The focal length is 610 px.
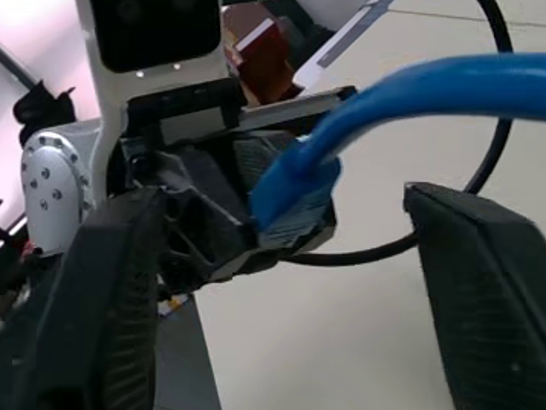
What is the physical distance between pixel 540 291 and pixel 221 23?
15.5 cm

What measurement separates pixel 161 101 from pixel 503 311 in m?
0.150

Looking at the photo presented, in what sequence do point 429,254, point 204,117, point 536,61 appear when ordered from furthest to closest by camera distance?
point 204,117, point 429,254, point 536,61

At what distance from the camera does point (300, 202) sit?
11.1cm

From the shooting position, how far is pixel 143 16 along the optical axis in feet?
0.610

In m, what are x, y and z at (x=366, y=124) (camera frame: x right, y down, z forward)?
(0.012, -0.010, 0.077)

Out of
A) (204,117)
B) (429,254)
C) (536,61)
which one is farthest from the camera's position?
(204,117)

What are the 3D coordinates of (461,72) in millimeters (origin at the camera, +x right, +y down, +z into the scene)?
(20, -14, 65)

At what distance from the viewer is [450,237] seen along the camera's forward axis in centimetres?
8.8

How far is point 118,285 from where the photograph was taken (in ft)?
0.227

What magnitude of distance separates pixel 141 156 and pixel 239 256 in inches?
2.44

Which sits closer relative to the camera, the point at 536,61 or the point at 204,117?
the point at 536,61

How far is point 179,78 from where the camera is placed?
0.204 meters

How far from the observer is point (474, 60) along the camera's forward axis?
6.5cm

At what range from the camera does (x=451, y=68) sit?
67 millimetres

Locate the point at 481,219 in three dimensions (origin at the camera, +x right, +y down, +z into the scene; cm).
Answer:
(2.7, 0.2, 8.1)

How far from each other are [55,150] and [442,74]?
0.790 ft

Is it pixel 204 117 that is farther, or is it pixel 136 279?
pixel 204 117

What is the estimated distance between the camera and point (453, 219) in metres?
0.086

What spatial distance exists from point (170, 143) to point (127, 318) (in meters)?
0.131

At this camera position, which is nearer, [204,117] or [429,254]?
[429,254]

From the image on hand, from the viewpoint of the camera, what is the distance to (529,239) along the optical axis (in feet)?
0.256
